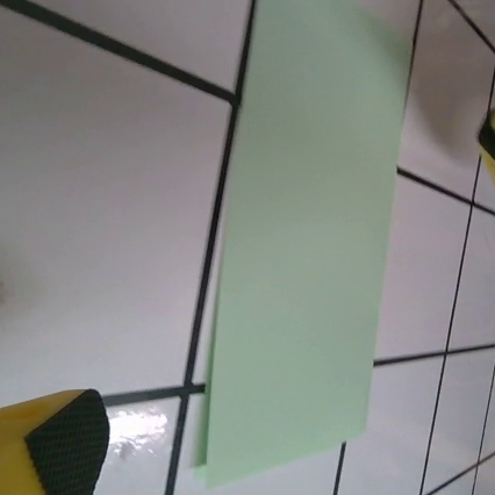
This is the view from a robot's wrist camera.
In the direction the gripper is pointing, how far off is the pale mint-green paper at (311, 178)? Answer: 11.1 cm
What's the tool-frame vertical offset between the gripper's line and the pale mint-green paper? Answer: 1.3 cm up
